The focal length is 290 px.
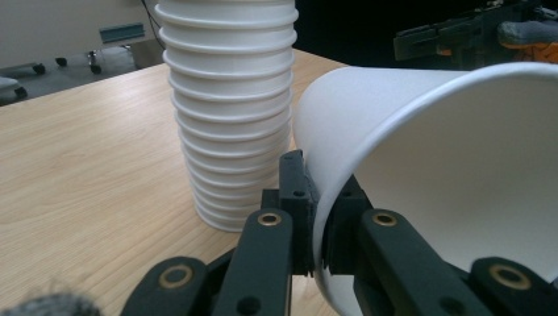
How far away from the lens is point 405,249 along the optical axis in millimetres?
61

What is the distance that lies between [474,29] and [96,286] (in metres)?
0.39

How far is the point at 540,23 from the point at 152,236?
38.9 cm

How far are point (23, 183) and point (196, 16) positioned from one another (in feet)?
0.88

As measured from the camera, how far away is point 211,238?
0.24 meters

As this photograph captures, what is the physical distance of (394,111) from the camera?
7.1 centimetres

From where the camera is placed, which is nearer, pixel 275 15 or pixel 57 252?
pixel 275 15

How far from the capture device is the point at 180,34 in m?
0.16

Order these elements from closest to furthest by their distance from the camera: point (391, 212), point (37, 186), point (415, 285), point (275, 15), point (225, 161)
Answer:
point (415, 285) → point (391, 212) → point (275, 15) → point (225, 161) → point (37, 186)

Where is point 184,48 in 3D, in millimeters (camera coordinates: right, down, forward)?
(-53, -61, 159)

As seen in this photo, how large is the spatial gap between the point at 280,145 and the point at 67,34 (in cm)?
151.5

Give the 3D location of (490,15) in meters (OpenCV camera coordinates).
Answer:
(0.194, -0.131, 0.260)

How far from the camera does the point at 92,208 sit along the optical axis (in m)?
0.26

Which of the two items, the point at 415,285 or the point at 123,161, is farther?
the point at 123,161

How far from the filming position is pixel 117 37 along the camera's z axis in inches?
55.55

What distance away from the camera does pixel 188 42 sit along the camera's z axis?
0.16m

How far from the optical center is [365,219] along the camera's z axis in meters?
0.07

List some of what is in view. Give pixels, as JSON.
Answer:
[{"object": "cup", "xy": [449, 173]}]
